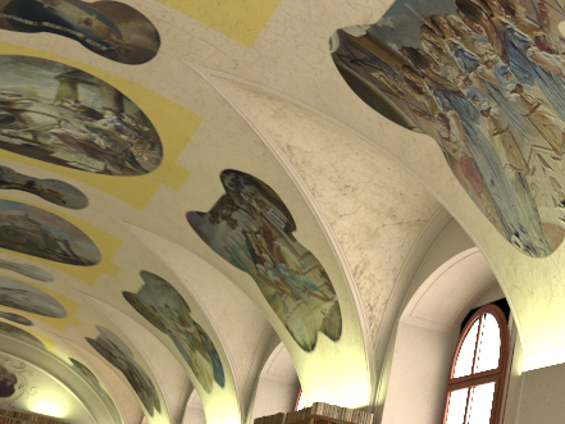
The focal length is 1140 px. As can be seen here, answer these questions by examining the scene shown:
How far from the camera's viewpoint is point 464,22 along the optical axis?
34.9ft

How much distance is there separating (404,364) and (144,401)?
18.9 m

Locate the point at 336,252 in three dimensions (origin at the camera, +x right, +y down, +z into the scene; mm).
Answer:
(763, 589, 16205)

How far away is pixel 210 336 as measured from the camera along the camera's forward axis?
2401 cm

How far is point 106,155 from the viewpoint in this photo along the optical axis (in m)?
18.8

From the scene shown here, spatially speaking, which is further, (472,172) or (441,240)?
(441,240)

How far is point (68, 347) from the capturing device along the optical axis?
123 ft

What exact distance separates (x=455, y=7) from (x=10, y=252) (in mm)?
18997

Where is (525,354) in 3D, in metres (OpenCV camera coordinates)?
(2.59, 1.52, 12.10)

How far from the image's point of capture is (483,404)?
15.1 m

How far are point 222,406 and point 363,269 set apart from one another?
996 centimetres

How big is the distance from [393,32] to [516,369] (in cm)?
391

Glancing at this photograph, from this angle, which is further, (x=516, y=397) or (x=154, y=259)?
(x=154, y=259)

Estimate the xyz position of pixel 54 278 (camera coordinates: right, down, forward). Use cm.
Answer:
(-585, 171, 2890)

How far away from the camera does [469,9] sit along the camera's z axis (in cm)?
1046

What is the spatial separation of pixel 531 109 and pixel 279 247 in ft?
25.0

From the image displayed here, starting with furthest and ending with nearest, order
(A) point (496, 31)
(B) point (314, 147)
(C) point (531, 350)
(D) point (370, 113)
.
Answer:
(B) point (314, 147) > (D) point (370, 113) > (C) point (531, 350) > (A) point (496, 31)

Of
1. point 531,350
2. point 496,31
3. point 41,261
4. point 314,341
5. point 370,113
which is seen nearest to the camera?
point 496,31

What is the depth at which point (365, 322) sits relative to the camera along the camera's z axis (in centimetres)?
1649

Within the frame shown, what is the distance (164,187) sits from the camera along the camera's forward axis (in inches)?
749

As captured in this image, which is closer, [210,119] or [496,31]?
[496,31]

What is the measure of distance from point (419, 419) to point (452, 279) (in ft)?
6.91

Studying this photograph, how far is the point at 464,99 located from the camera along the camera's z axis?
11478mm
